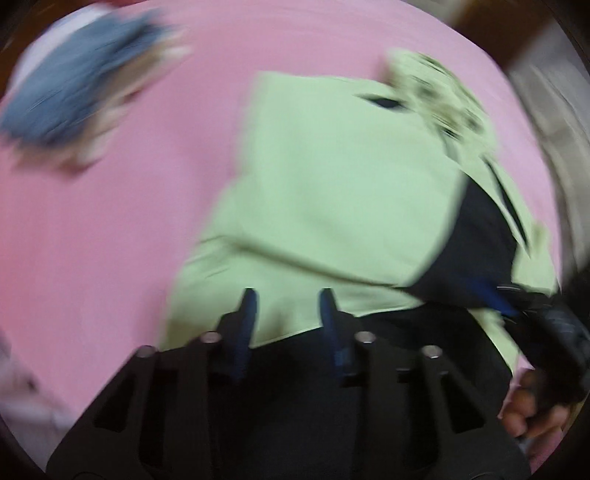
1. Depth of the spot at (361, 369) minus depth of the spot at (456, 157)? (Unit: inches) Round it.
-12 inches
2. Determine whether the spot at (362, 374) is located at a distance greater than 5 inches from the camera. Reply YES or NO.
NO
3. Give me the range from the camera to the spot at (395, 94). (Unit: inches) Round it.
15 inches
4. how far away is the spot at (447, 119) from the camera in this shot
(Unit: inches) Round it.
15 inches
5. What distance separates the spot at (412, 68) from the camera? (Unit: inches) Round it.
15 inches
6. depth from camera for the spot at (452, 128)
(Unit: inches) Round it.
15 inches
